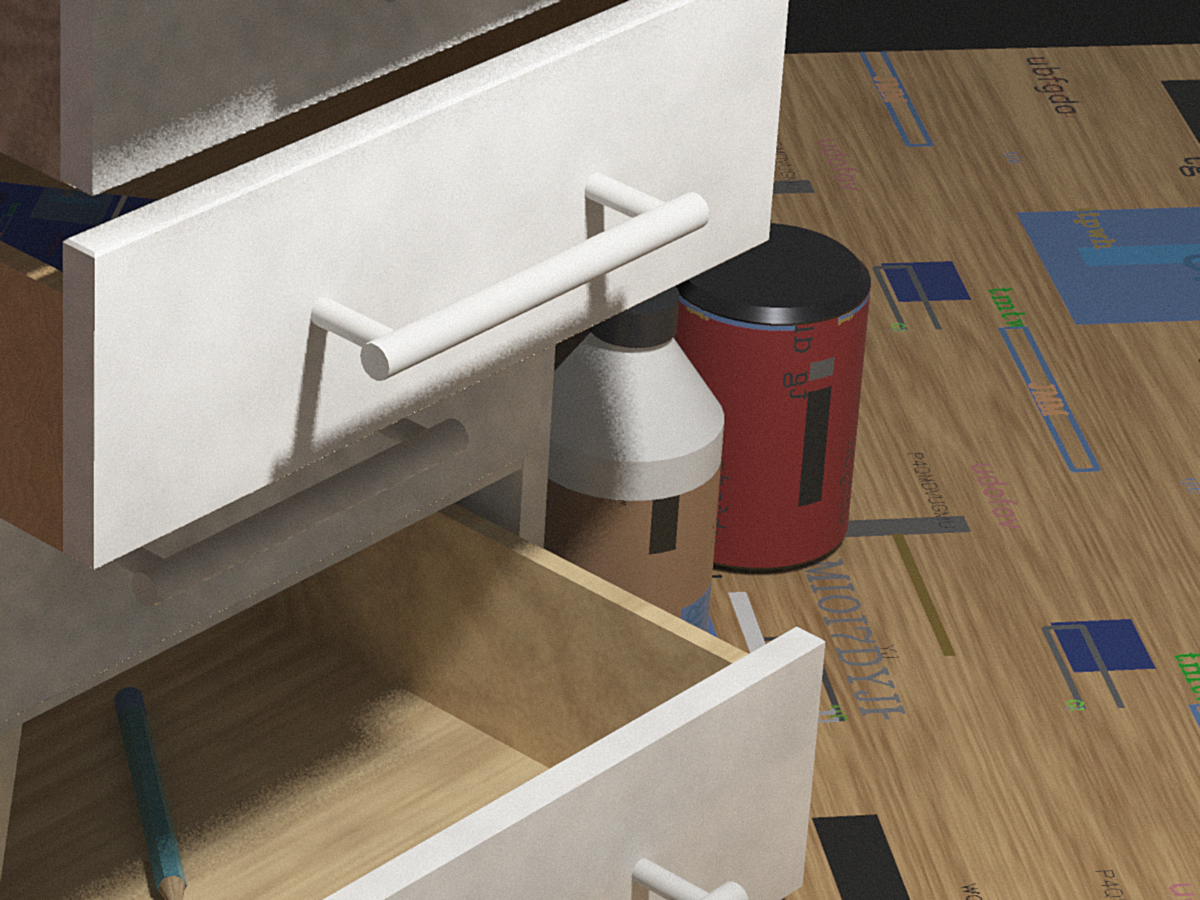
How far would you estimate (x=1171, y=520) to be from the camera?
1803 mm

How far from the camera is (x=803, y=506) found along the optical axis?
1739 millimetres

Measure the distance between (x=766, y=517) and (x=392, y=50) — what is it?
476 mm

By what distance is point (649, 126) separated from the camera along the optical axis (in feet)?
4.583

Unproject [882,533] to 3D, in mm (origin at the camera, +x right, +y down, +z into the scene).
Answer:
(105, 31, 1783)

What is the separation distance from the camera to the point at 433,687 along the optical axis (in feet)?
5.358

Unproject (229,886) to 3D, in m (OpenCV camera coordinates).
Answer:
(-0.119, 0.140, 1.538)

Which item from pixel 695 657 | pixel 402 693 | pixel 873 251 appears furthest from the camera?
pixel 873 251

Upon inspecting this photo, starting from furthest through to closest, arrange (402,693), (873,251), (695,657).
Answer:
(873,251) → (402,693) → (695,657)

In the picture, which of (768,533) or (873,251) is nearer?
(768,533)

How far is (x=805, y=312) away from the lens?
1700mm

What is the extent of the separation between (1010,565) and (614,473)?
21.8 cm

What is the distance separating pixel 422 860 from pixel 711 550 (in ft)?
0.939

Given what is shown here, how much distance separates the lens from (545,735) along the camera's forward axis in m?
1.602

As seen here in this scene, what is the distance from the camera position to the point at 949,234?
1.997m

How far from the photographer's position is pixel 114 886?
60.41 inches

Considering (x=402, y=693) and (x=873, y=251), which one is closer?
(x=402, y=693)

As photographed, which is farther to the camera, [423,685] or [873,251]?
[873,251]

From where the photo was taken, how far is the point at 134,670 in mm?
1645

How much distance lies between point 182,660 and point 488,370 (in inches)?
12.11

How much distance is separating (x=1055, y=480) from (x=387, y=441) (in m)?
0.398

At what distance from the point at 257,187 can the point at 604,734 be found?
0.362 metres

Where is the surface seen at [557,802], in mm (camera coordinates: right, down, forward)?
(-13, 105, 1428)
